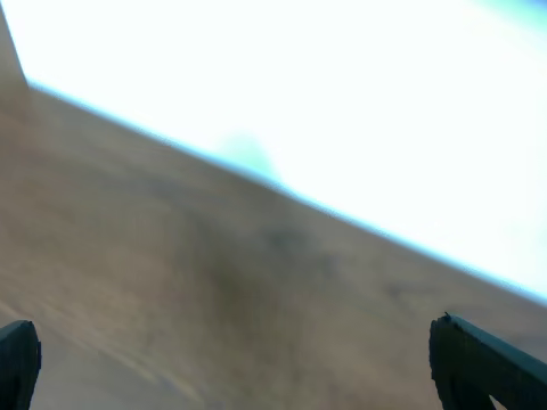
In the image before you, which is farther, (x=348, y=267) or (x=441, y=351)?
(x=348, y=267)

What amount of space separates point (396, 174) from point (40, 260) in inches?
20.32

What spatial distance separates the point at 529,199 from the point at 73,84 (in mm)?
716

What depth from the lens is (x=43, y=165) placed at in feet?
1.89

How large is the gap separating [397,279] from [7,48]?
2.425 ft

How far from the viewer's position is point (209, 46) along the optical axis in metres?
0.48

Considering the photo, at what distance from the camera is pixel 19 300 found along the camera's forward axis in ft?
1.48

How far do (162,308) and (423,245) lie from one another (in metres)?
0.44

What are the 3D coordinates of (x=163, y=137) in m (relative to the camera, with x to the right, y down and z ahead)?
(-0.199, -0.122, 0.657)

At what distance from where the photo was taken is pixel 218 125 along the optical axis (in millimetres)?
579

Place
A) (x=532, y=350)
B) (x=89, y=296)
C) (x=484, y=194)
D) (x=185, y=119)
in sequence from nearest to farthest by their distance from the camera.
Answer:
(x=89, y=296) < (x=484, y=194) < (x=185, y=119) < (x=532, y=350)

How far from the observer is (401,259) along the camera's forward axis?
2.193 feet

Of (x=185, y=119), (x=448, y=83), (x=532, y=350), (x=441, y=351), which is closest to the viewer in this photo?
(x=441, y=351)

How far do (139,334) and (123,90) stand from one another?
1.246ft

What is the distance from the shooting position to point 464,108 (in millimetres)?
449

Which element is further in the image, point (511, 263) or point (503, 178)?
point (511, 263)

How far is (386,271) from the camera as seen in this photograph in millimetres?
642

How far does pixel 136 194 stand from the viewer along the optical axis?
1.950ft

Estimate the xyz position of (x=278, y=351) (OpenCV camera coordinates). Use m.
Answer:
(0.006, 0.202, 0.510)

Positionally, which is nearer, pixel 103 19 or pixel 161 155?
pixel 103 19

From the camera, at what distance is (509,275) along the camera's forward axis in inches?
25.03

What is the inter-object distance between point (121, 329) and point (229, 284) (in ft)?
0.53

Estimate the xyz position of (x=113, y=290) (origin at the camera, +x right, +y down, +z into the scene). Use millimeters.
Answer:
(-221, 119, 494)
